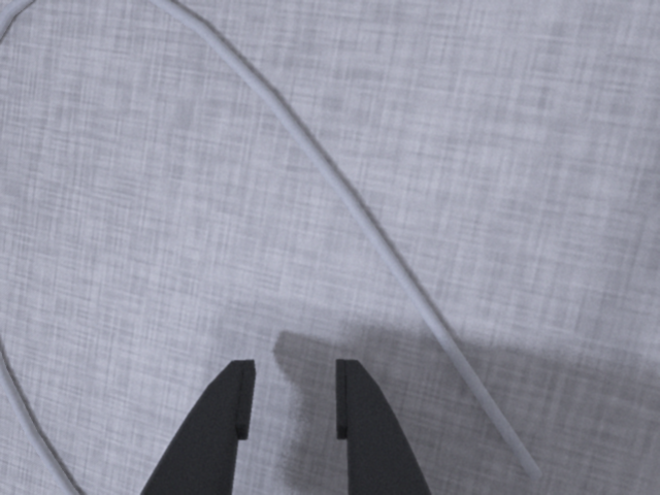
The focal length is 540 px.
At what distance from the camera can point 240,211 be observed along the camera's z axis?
0.149 m

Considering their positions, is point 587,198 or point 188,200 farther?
point 188,200

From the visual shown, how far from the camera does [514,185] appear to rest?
129 millimetres

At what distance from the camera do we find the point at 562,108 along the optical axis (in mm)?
125

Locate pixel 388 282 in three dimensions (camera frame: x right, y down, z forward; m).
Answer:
(0.015, 0.009, 0.139)

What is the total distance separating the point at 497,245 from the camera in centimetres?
13.2

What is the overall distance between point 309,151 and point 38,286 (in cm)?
9.9

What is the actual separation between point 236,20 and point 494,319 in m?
0.104

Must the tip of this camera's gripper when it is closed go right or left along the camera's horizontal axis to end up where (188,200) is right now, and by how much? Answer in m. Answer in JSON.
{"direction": "left", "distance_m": 0.031}

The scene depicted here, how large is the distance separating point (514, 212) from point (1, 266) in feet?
0.513

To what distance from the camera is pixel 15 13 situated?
0.530 ft

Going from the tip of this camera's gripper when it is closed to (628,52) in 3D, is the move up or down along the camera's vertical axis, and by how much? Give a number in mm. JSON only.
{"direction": "up", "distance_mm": 75}

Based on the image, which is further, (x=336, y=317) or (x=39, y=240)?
(x=39, y=240)

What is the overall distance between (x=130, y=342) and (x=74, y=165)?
0.184 feet

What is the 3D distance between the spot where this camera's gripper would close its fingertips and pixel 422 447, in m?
0.040

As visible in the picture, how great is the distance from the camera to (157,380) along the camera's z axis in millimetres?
160

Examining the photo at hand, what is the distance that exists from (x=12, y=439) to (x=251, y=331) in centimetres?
9.5

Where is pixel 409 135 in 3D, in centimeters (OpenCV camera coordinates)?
(2.0, -2.8, 13.5)

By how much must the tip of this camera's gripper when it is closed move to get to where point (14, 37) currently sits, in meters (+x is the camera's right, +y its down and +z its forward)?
(-0.087, -0.095, 0.025)

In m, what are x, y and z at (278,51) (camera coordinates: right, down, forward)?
(-0.014, -0.052, 0.142)

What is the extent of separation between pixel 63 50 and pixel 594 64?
0.478ft

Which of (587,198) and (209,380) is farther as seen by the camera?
(209,380)

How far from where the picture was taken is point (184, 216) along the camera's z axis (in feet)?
0.503

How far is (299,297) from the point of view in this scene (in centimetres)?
14.6

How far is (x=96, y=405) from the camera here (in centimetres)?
16.7
